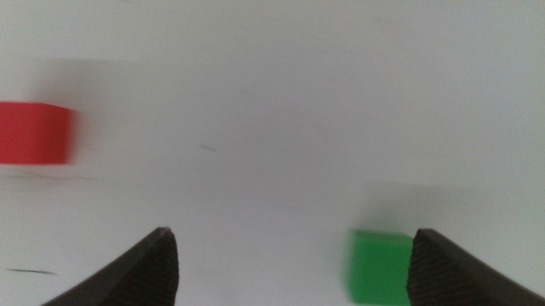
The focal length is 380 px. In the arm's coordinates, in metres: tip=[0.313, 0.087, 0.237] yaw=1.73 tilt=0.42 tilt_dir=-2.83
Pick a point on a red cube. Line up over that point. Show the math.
Red cube: at (37, 123)
Going straight down, the gripper lands at: (296, 203)
Gap right in the picture: about -0.210 m
Gap up in the picture: about 0.065 m
Picture right, in the arm's axes = (cos(yaw), sin(yaw)) = (cos(1.73), sin(1.73)) = (-0.159, 0.987)
Picture up, in the arm's axes = (-sin(yaw), cos(yaw)) = (-0.987, -0.159)
Move = gap right * picture right + gap up * picture up = -0.210 * (-0.159, 0.987) + 0.065 * (-0.987, -0.159) = (-0.031, -0.218) m
Goal = tip + move = (0.313, 0.087) + (-0.031, -0.218) = (0.282, -0.131) m
Distance to move = sqrt((-0.031)^2 + (-0.218)^2) = 0.220 m
Lined up before moving (within 0.02 m)? 0.220 >= 0.02, so no
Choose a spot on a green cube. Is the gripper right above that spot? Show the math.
Green cube: at (381, 250)
Going straight down, the gripper lands at: (296, 203)
Gap right in the picture: about 0.063 m
Gap up in the picture: about -0.031 m
Picture right, in the arm's axes = (cos(yaw), sin(yaw)) = (cos(1.73), sin(1.73)) = (-0.159, 0.987)
Picture up, in the arm's axes = (-sin(yaw), cos(yaw)) = (-0.987, -0.159)
Move = gap right * picture right + gap up * picture up = 0.063 * (-0.159, 0.987) + (-0.031) * (-0.987, -0.159) = (0.021, 0.067) m
Goal = tip + move = (0.313, 0.087) + (0.021, 0.067) = (0.334, 0.154) m
Distance to move = sqrt(0.021^2 + 0.067^2) = 0.070 m
Lined up (within 0.02 m)? 0.070 >= 0.02, so no
